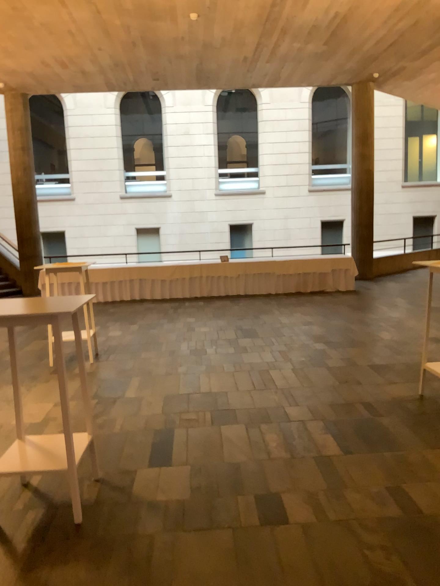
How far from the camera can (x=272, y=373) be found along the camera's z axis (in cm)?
495

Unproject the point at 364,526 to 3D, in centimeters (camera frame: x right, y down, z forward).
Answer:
(74, 122, 250)

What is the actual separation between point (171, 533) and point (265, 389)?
216 cm

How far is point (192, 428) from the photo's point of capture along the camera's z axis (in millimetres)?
3805

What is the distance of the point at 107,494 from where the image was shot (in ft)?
9.54

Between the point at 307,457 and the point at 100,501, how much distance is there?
1.33 meters

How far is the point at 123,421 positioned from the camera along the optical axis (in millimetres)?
4004

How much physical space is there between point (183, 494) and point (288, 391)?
1.81 m

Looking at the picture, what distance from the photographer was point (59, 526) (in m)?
2.63

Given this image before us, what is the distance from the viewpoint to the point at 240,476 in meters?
3.06

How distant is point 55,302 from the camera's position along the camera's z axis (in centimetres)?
273

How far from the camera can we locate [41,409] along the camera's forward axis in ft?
13.9

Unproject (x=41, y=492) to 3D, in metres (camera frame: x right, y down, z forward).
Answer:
(-1.06, 1.22, 2.92)

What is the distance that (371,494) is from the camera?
277 cm

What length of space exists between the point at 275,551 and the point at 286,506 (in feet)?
1.24

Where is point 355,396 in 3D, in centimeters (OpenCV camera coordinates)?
(118, 95, 425)
